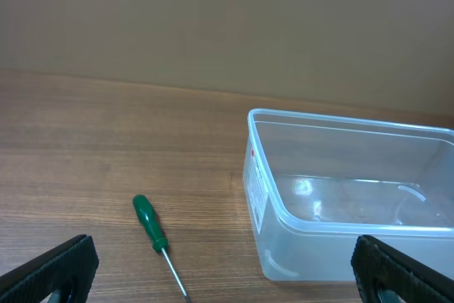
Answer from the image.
the green screwdriver at pixel [146, 215] left-right relation to gripper	left
fingertip distance (the container at pixel [348, 178]) (metres)	0.356
the green screwdriver at pixel [146, 215] distance to camera (metres)	0.285
